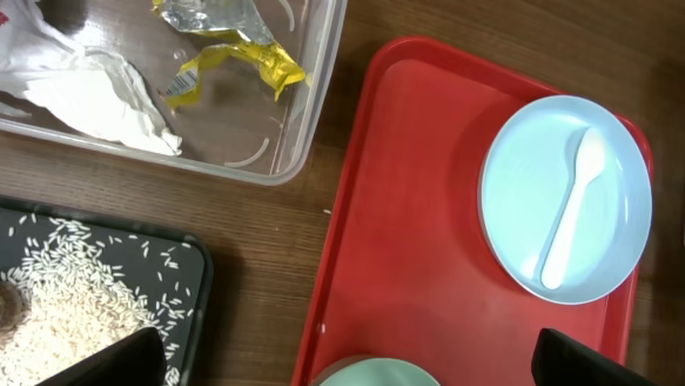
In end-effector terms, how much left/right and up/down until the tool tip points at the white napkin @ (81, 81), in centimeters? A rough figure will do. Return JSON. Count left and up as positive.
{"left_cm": 17, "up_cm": 4}
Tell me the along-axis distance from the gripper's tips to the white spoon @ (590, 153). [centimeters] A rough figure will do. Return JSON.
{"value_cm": 27}
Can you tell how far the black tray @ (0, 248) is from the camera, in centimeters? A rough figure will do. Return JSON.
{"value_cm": 24}
